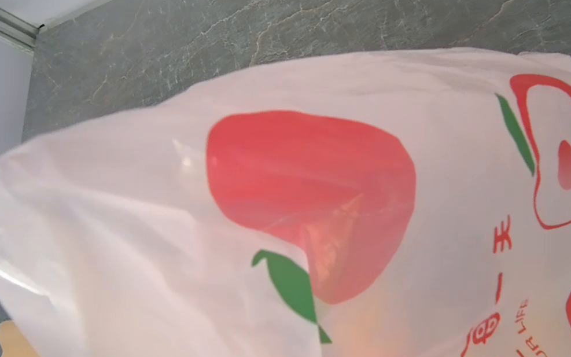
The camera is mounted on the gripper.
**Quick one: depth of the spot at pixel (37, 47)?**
The camera is 76 cm from the spot at pixel (37, 47).

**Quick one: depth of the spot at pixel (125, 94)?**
The camera is 59 cm from the spot at pixel (125, 94).

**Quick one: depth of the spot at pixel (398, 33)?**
The camera is 37 cm from the spot at pixel (398, 33).

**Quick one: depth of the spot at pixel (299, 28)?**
The camera is 44 cm from the spot at pixel (299, 28).

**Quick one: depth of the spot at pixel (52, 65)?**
The camera is 72 cm from the spot at pixel (52, 65).

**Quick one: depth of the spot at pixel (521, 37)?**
The camera is 31 cm from the spot at pixel (521, 37).

